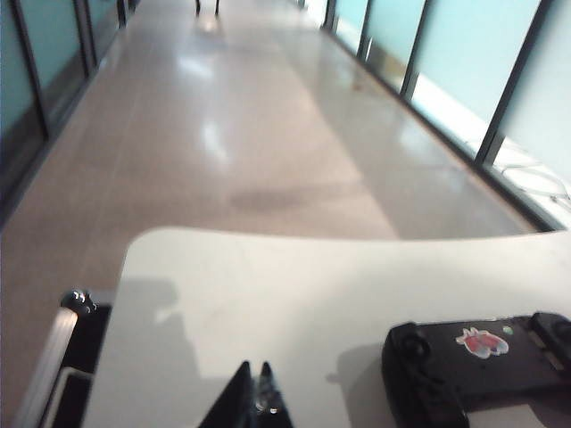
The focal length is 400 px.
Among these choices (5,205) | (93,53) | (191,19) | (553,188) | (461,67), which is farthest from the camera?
(191,19)

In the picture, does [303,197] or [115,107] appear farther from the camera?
[115,107]

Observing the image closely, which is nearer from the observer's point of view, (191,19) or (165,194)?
(165,194)

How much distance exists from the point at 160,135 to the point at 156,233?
184.2 centimetres

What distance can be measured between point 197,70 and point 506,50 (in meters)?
2.140

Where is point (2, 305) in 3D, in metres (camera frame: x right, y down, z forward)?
(-0.871, 0.271, 1.214)

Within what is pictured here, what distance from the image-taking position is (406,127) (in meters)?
2.720

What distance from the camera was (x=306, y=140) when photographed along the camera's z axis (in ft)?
7.785

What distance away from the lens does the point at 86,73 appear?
2.632 meters

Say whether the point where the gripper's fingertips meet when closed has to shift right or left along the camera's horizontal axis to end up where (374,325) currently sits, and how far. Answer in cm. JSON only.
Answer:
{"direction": "right", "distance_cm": 9.6}

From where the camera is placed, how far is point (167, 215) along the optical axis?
5.412 ft

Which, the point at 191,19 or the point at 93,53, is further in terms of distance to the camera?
the point at 191,19

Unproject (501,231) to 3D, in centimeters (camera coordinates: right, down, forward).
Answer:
(94.0, 7.4, 183.4)

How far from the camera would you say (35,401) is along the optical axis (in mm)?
507

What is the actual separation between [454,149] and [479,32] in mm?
651

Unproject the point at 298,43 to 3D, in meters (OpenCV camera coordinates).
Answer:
(0.055, -1.782, 4.212)

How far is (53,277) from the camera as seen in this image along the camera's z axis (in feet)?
4.329

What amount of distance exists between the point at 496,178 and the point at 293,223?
3.855ft

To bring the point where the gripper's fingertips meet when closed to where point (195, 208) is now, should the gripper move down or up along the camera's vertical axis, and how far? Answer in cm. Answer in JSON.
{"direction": "up", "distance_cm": 6.7}

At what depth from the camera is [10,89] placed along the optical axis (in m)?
1.573

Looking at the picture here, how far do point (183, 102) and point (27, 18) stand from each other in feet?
3.274

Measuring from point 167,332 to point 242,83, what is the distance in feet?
9.458

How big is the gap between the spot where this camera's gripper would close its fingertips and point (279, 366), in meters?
0.302

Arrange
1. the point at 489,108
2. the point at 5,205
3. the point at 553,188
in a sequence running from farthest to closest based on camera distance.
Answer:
1. the point at 489,108
2. the point at 553,188
3. the point at 5,205

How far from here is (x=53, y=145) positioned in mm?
1986

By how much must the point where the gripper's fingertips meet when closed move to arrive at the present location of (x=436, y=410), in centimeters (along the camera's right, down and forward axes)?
(12.2, 11.6, 22.6)

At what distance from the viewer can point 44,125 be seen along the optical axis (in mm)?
1895
